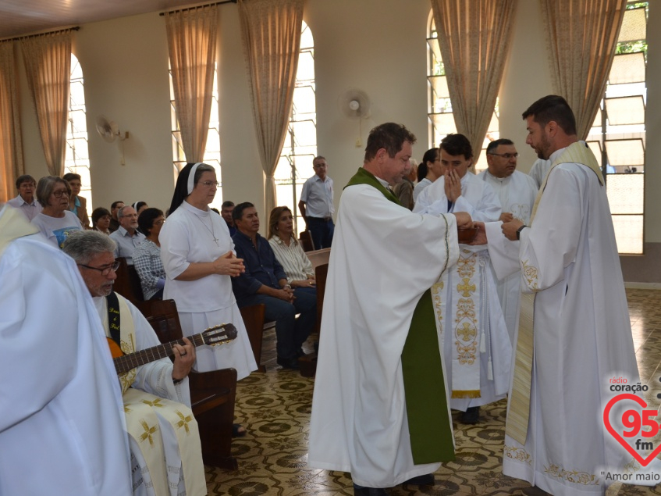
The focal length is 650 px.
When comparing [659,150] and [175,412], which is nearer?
[175,412]

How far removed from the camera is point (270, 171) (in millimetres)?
12557

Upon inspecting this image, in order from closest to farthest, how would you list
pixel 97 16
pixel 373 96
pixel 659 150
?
pixel 659 150, pixel 373 96, pixel 97 16

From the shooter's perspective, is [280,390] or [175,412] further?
[280,390]

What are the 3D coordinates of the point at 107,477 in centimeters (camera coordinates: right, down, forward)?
(-56, 58, 165)

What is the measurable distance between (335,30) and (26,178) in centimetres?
616

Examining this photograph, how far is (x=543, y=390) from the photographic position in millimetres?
3233

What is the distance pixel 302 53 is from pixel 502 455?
983cm

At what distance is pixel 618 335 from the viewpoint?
10.4 feet

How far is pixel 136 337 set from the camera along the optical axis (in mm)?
3174

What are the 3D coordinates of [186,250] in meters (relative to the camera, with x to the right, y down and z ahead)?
(-0.92, 0.01, 4.16)

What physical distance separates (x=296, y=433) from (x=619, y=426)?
6.83 ft

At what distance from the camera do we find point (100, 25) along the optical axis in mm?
14258

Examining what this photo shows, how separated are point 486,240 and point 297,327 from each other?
2.98 metres

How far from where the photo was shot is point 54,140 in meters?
15.0

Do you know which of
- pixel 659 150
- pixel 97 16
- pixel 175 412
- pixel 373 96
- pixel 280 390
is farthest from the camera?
pixel 97 16

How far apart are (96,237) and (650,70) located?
891cm

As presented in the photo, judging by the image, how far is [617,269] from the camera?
3.22m

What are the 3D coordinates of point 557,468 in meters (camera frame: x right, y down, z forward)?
(1.12, 1.08, 3.18)

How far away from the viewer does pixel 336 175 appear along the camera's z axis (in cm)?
1200

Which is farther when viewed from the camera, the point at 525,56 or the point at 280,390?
the point at 525,56

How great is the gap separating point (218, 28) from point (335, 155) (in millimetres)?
3563

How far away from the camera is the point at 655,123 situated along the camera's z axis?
370 inches
